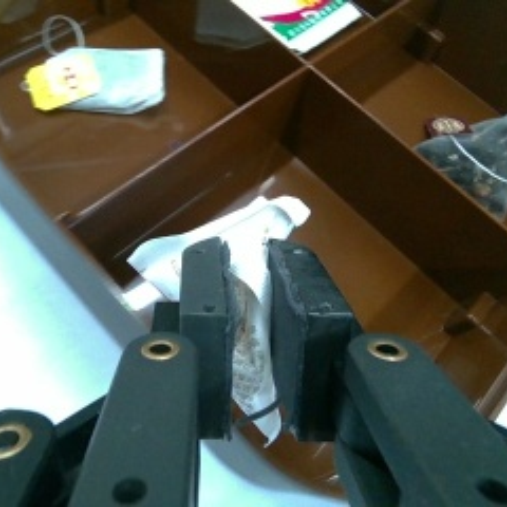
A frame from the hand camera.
Q1. Width across the yellow tag, please. Use cm. Round it. Reply in plain English.
A1. About 3 cm across.

Q2. If I'm looking through this camera, how far away is the white paper sachet, in cm? Round it. Reply in plain English.
A2. About 12 cm from the camera.

